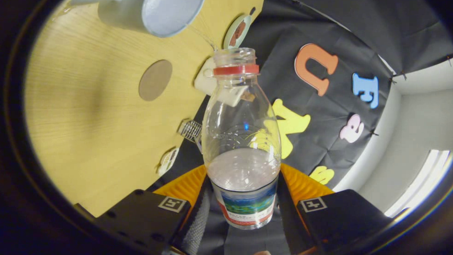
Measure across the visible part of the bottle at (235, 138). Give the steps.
True span ≈ 5.6 cm
Endpoints: (201, 141), (279, 136)
Span in the image = √((279 − 201)² + (141 − 136)²) = 78 px
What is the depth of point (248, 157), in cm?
9.4
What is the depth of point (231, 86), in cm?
9.6
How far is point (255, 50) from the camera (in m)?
0.826
